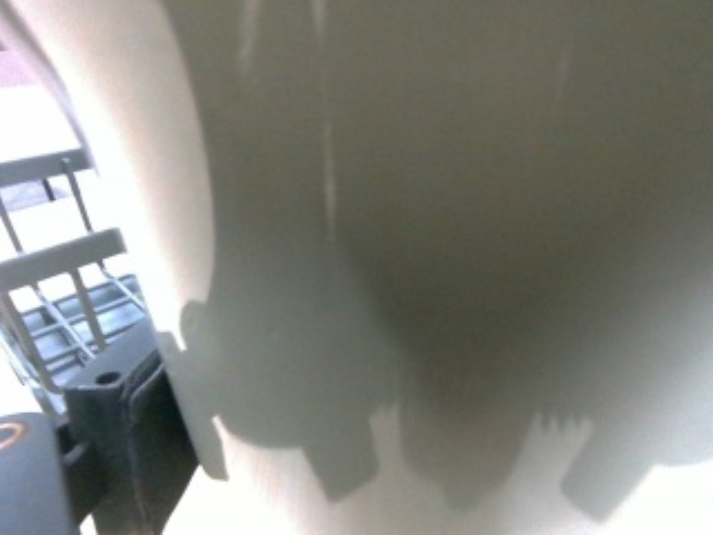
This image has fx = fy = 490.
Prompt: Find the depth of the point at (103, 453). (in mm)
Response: 69 millimeters.

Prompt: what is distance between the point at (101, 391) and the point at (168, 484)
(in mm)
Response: 20 millimeters.

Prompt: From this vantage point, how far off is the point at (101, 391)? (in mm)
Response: 66 millimeters.

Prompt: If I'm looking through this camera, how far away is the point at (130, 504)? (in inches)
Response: 2.8 inches.

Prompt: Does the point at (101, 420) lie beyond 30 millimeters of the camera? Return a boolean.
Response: True

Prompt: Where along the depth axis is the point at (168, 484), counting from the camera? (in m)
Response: 0.076 meters.

